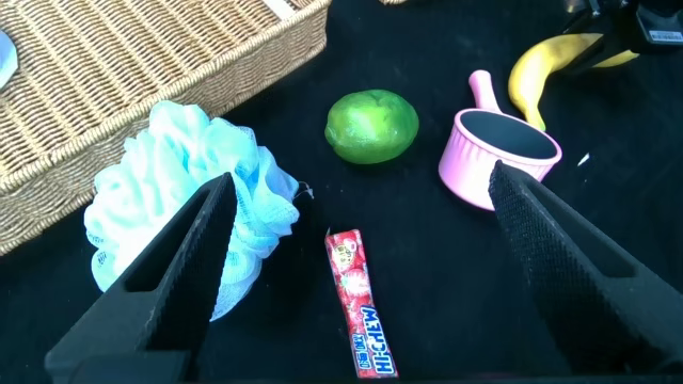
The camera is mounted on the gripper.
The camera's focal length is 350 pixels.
The depth at the point at [382, 310] is 28.3 cm.
Measured from the camera, the point at [216, 123] is 22.1 cm away.
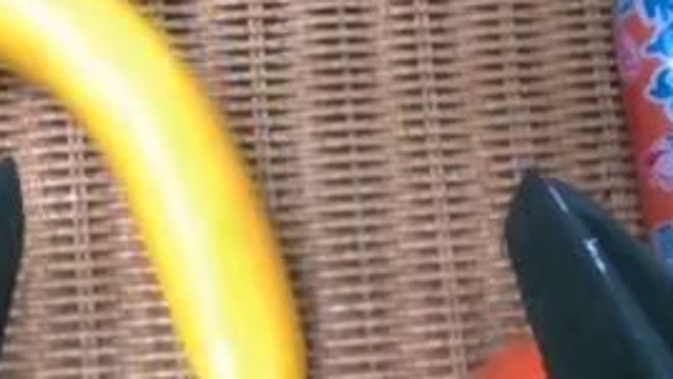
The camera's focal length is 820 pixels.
The depth at the point at [194, 56] is 26.3 cm.
Measured from the camera, the point at [212, 121] is 22.6 cm away.
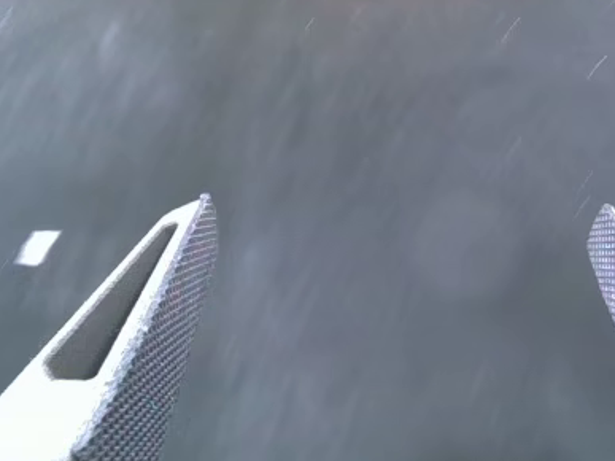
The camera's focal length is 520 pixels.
The depth at the point at [495, 434] is 28.5 cm.
Measured from the camera, the point at [386, 393] is 30.2 cm away.
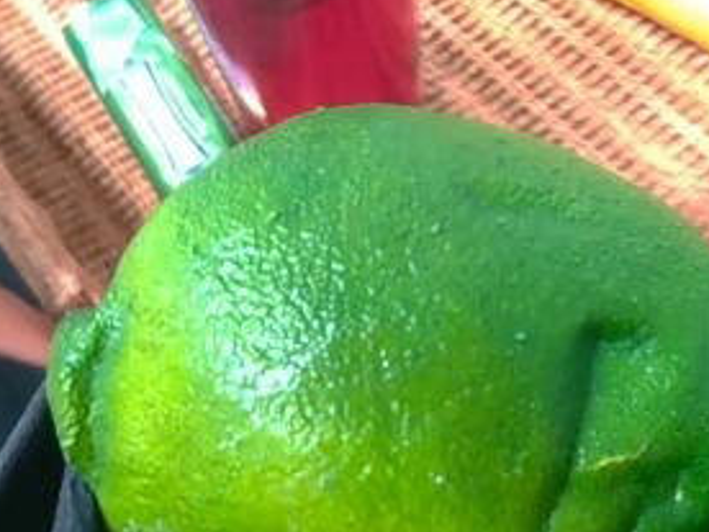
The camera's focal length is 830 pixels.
The depth at the point at [412, 19] is 20.0 cm.
Measured from the camera, the point at [183, 127] is 23.8 cm away.
